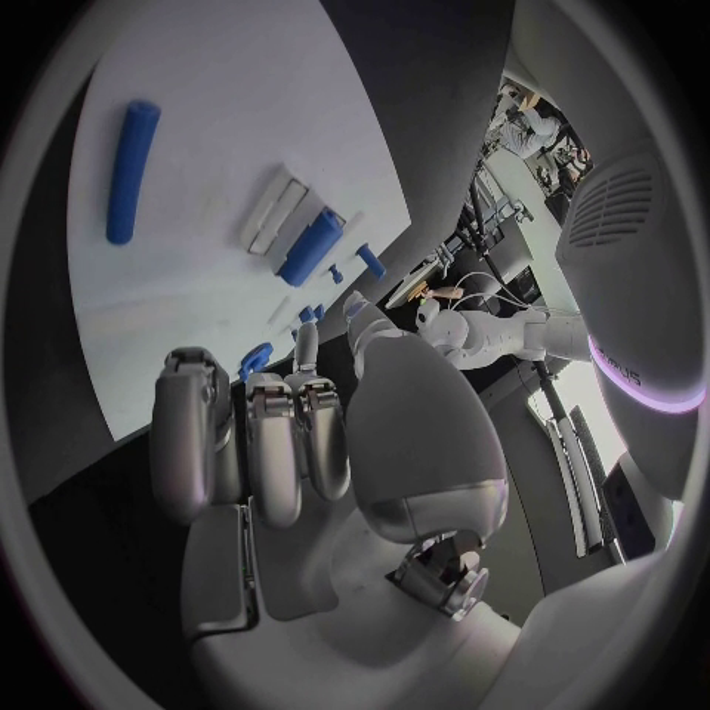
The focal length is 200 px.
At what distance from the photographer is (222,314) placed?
0.569 ft

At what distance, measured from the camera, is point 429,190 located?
0.845 feet

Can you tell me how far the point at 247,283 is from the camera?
168 mm

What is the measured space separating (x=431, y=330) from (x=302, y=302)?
314mm

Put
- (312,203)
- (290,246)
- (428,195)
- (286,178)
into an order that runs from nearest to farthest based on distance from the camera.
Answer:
(286,178), (312,203), (290,246), (428,195)

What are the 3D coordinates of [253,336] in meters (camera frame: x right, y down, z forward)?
(-0.139, -0.020, 0.266)

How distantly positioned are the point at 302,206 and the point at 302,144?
0.045 meters

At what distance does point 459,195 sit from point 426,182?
19.1 centimetres

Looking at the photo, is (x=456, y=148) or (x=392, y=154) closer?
(x=392, y=154)

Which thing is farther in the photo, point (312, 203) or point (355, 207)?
point (355, 207)

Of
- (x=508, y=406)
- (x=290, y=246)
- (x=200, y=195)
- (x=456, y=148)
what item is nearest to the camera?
(x=200, y=195)

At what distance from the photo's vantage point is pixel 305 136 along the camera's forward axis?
3.57 inches

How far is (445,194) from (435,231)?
182 millimetres

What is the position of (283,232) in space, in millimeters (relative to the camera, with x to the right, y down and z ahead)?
(-55, -79, 146)

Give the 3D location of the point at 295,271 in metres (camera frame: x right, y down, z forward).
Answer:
(-0.047, -0.056, 0.159)

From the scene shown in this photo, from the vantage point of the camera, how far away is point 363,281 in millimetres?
436

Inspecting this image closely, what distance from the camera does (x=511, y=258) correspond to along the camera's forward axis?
1143 millimetres

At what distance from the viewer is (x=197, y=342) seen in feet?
0.567

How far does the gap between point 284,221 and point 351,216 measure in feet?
0.279

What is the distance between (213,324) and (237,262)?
71 mm

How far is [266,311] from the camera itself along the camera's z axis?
23.6cm

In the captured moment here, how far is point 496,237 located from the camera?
1.165m

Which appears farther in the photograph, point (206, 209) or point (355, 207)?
point (355, 207)
